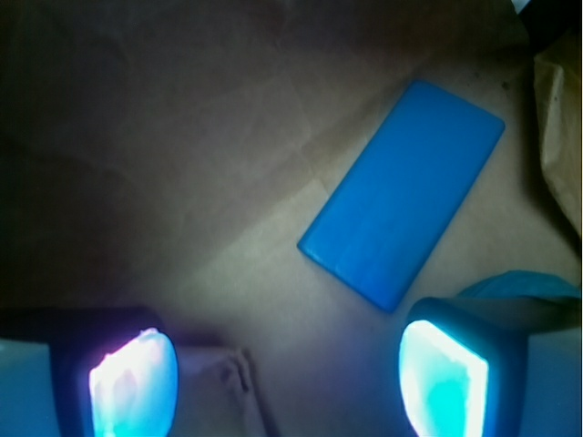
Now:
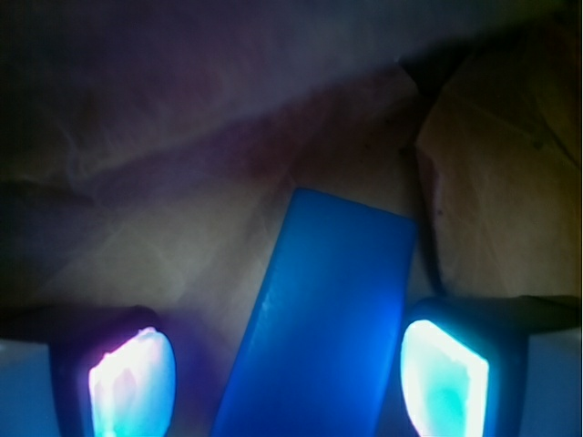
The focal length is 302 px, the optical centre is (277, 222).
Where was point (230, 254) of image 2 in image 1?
[349, 123]
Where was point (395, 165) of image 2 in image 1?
[496, 95]
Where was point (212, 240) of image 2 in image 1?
[340, 108]
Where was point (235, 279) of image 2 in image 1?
[347, 144]
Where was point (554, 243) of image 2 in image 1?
out of view
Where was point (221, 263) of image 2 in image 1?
[341, 128]
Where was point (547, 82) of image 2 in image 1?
out of view
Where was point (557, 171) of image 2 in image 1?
out of view
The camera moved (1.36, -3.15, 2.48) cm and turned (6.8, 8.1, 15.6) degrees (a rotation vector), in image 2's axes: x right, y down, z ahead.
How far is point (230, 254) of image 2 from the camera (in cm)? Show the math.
Match in image 1: (349, 123)
Lens distortion: small
With the camera's turn undone = (349, 123) rotated by (-6.8, -8.1, -15.6) degrees = (281, 153)
Disparity in y = 153 − 254 = -101 px
Pixels from centre = 153 − 222 = -69 px
Depth = (focal length × move down − pixels from centre × move ahead) / disparity = (302 × (-3.15) − (-69) × 2.48) / (-101) = (-951.3 − (-171.12)) / (-101) = -780.18 / (-101) = 7.7 cm
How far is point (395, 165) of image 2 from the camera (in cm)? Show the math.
Match in image 1: (496, 95)
Lens distortion: too large to triangulate
Depth by eye ≈ 8.6 cm
